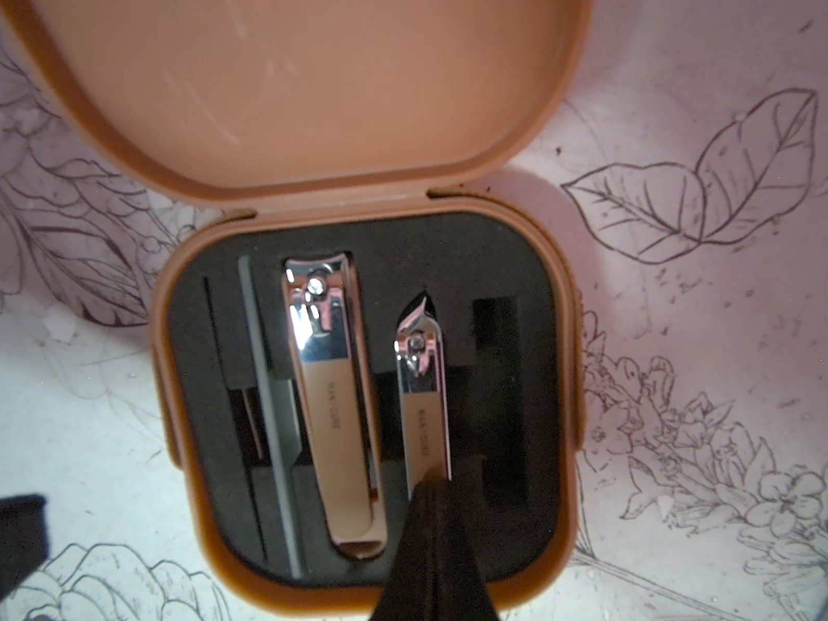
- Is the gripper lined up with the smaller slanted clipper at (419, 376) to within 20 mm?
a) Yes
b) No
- b) No
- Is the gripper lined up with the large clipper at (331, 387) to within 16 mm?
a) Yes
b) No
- b) No
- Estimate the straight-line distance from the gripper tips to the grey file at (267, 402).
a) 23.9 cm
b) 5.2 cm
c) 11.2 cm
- b) 5.2 cm
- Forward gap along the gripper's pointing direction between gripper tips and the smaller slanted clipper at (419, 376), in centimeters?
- 1.0 cm
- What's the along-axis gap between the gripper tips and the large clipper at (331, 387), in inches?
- 0.3 in
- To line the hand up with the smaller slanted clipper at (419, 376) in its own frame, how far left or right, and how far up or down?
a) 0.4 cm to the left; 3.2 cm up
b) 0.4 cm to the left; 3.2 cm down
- a) 0.4 cm to the left; 3.2 cm up
